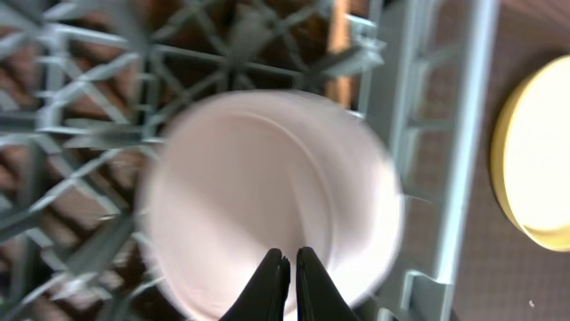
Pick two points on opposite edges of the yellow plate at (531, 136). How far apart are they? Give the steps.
True size ~ 15.4 cm
Edges: (529, 77), (529, 236)
Size in pixels = 236 - 77 = 159 px
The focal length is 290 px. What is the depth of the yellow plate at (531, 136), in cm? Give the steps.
Distance = focal length * true size / size in pixels = 290 * 15.4 / 159 = 28.1 cm
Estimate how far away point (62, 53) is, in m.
0.157
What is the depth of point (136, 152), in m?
0.179
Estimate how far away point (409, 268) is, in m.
0.160
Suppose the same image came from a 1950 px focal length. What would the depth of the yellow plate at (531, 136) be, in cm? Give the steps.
Distance = focal length * true size / size in pixels = 1950 * 15.4 / 159 = 188.9 cm
